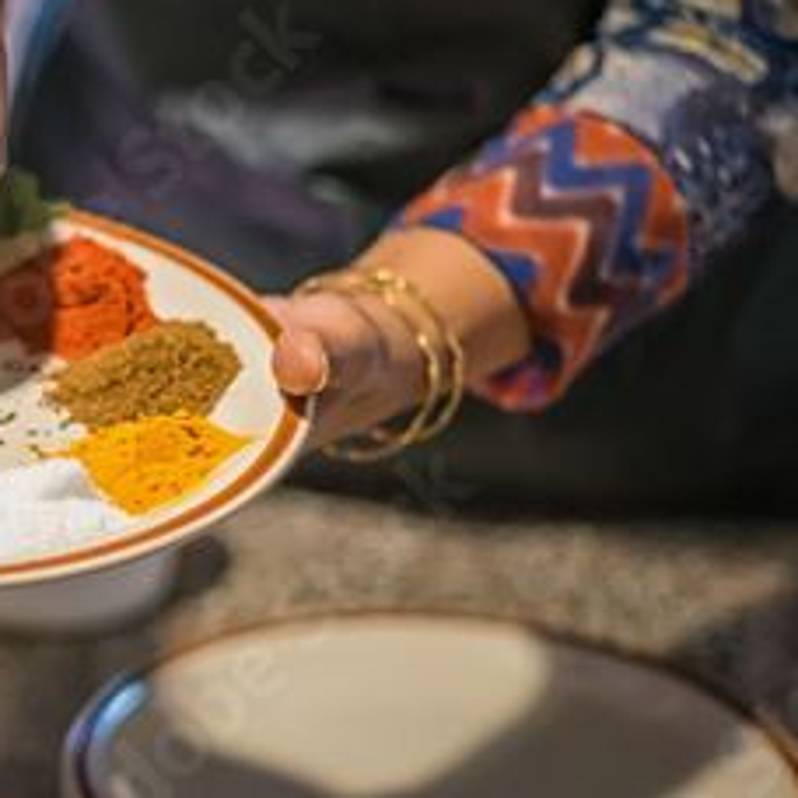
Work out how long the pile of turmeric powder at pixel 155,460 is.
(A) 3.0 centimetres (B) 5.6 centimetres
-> B
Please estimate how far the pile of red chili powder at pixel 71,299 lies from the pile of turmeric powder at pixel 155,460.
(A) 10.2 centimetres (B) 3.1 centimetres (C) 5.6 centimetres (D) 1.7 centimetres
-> A
